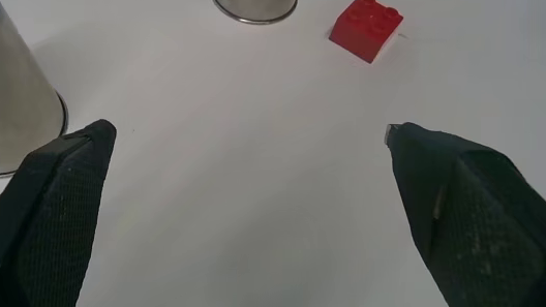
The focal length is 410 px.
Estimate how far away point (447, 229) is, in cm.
7.4
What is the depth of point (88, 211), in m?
0.083
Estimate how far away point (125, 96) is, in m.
0.236
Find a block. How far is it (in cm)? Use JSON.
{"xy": [367, 25], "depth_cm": 25.3}
